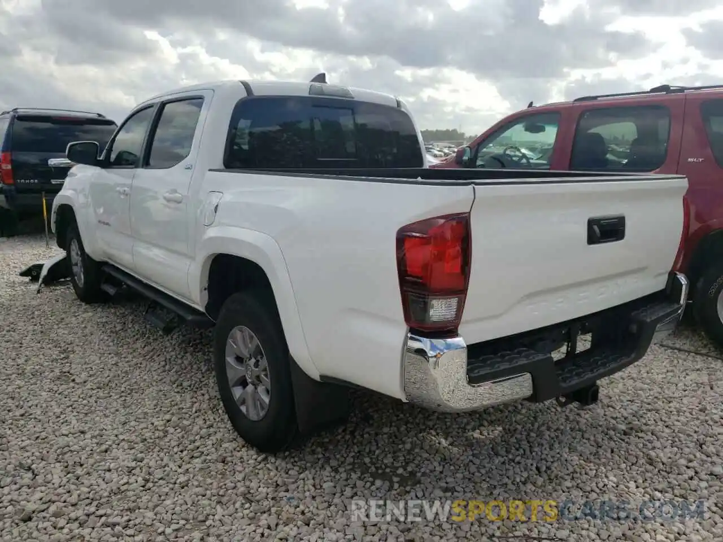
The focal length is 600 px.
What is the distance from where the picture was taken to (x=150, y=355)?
15.1ft

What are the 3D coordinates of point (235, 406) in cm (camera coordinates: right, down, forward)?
(-69, 74, 327)

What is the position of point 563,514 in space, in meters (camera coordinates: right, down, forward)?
(0.91, 1.10, 2.70)

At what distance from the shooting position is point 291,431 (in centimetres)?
299

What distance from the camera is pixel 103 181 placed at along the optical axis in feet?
16.3

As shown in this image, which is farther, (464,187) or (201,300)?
(201,300)

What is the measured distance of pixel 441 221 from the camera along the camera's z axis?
2137 mm

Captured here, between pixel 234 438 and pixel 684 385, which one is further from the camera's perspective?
pixel 684 385

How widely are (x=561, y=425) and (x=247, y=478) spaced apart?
1829 mm

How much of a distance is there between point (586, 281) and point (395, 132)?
206 centimetres

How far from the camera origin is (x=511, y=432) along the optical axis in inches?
135

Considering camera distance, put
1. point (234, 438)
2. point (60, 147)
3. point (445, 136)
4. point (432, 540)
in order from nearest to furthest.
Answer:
1. point (432, 540)
2. point (234, 438)
3. point (60, 147)
4. point (445, 136)

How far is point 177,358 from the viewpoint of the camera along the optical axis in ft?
14.9

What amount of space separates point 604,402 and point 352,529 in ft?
6.64

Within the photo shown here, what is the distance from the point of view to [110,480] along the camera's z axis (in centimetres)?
296

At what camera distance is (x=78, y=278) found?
6012 millimetres

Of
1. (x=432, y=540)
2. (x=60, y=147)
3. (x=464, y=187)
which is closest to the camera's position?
(x=464, y=187)

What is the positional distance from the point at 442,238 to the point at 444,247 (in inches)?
1.2

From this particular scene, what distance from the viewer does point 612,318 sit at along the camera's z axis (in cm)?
298

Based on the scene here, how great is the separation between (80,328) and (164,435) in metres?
2.31

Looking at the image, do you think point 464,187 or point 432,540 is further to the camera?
point 432,540

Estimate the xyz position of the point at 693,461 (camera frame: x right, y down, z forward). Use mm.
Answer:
(1738, 998, 3139)

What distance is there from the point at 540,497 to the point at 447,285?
4.32 feet
